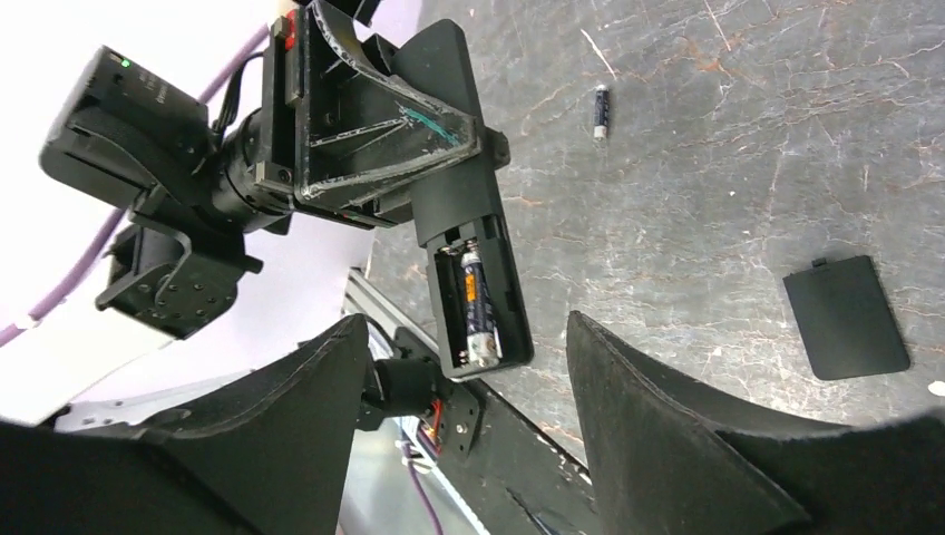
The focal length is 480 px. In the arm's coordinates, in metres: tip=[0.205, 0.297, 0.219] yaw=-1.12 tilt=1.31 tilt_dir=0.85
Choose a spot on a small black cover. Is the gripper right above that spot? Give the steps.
Small black cover: at (855, 346)
Where the gripper would land: (773, 344)
Error right in the image ≈ 0.039 m
Error up in the image ≈ -0.002 m
Image right, in the arm's axes = (cos(yaw), sin(yaw)) = (cos(-1.12), sin(-1.12)) = (0.436, -0.900)
Image up, in the arm's axes = (-sin(yaw), cos(yaw)) = (0.900, 0.436)
Move = error right · image right + error up · image up = 0.039 · (0.436, -0.900) + (-0.002) · (0.900, 0.436) = (0.015, -0.036) m
Target = tip + move = (0.205, 0.297) + (0.015, -0.036) = (0.220, 0.261) m
Distance to move = √(0.015² + (-0.036)²) = 0.039 m
Lined up (within 0.02 m)? 0.039 ≥ 0.02, so no
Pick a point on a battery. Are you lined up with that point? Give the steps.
Battery: at (480, 320)
Where the gripper would land: (773, 344)
Error right in the image ≈ -0.014 m
Error up in the image ≈ 0.003 m
Image right, in the arm's axes = (cos(yaw), sin(yaw)) = (cos(-1.12), sin(-1.12)) = (0.436, -0.900)
Image up, in the arm's axes = (-sin(yaw), cos(yaw)) = (0.900, 0.436)
Move = error right · image right + error up · image up = -0.014 · (0.436, -0.900) + 0.003 · (0.900, 0.436) = (-0.003, 0.014) m
Target = tip + move = (0.205, 0.297) + (-0.003, 0.014) = (0.202, 0.311) m
Distance to move = √((-0.003)² + 0.014²) = 0.014 m
Lined up (within 0.02 m)? 0.014 < 0.02, so yes
